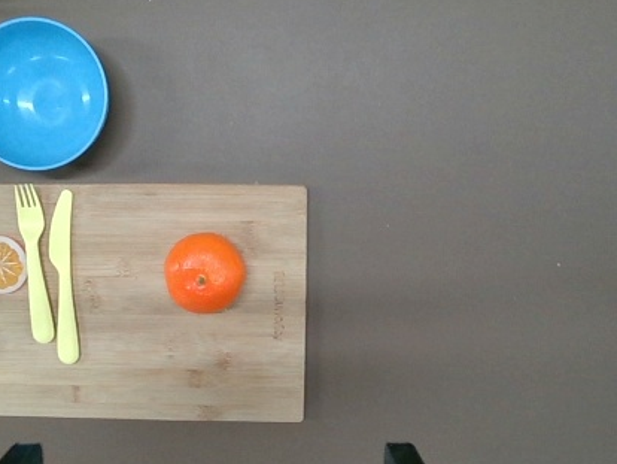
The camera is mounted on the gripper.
<question>From this vantage point, how far off is the orange at (206,273), in millimetres?</question>
<answer>approx. 511 millimeters</answer>
<question>the depth at the point at (404,342), in millimetres?</question>
<answer>approx. 598 millimeters</answer>
<question>Camera-to-point at (470,315) range, in millimetres?</question>
<answer>approx. 601 millimeters</answer>
<question>how far away is the point at (294,90) from the camera in this shot
I need it in millimetres.</question>
<answer>approx. 568 millimeters</answer>
<question>Checking: how far is the orange at (206,273) from the point at (116,434), in millimetres?</question>
<answer>approx. 221 millimeters</answer>
<question>What's the length of the vector from the point at (294,90) to the point at (470,315), in millimetres?</question>
<answer>approx. 286 millimeters</answer>
